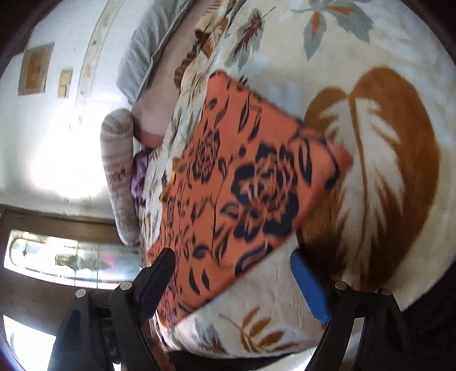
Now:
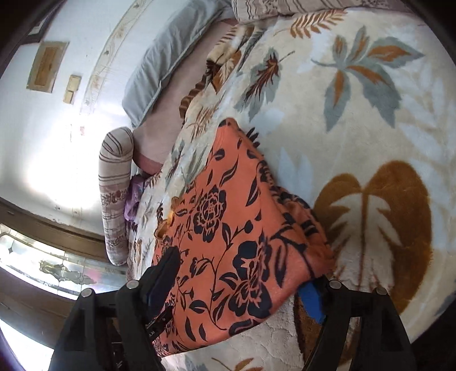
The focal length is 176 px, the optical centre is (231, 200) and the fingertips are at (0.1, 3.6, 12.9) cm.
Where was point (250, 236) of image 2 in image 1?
[245, 159]
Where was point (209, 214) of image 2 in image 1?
[206, 157]
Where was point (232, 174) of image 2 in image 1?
[224, 112]
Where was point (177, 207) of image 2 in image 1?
[178, 165]
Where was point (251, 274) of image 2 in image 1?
[254, 194]
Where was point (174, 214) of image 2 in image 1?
[176, 172]
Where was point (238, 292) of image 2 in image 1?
[245, 216]
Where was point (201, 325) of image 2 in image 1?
[204, 271]
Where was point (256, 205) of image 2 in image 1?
[248, 126]
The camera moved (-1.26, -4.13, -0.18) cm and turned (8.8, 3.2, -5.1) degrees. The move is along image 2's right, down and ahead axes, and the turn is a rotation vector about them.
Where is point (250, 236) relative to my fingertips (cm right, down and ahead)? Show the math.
In image 1: (245, 159)
Lens distortion: small
With the camera's turn undone = (245, 159) rotated by (-8.8, -3.2, 5.1) degrees = (237, 188)
Parallax in y = 188 - 236 = -48 px
Pixels from centre = 188 - 200 = -12 px
Depth = (focal length * move down - pixels from centre * move ahead) / parallax = (176 * (-4.13) - (-12) * (-0.18)) / (-48) = (-726.88 - 2.16) / (-48) = -729.04 / (-48) = 15.2 cm
Right of the camera = (x - centre x) * depth / focal length = (250 - 231) * 15.2 / 176 = 1.6 cm
Down from the camera = (y - centre y) * depth / focal length = (236 - 200) * 15.2 / 176 = 3.1 cm
Offset = (right, down, depth) - fingertips = (1.6, 3.1, 15.2) - (0.1, 3.6, 12.9) = (1.5, -0.5, 2.3) cm
Would the fingertips close on that exact spot? no
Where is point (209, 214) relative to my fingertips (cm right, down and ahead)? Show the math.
In image 1: (206, 157)
Lens distortion: small
With the camera's turn undone = (206, 157) rotated by (-8.8, -3.2, 5.1) degrees = (199, 182)
Parallax in y = 182 - 214 = -32 px
Pixels from centre = 182 - 200 = -18 px
Depth = (focal length * move down - pixels from centre * move ahead) / parallax = (176 * (-4.13) - (-18) * (-0.18)) / (-32) = (-726.88 - 3.24) / (-32) = -730.12 / (-32) = 22.8 cm
Right of the camera = (x - centre x) * depth / focal length = (209 - 231) * 22.8 / 176 = -2.9 cm
Down from the camera = (y - centre y) * depth / focal length = (214 - 200) * 22.8 / 176 = 1.8 cm
Offset = (right, down, depth) - fingertips = (-2.9, 1.8, 22.8) - (0.1, 3.6, 12.9) = (-3.0, -1.8, 9.9) cm
Would the fingertips close on that exact spot? no
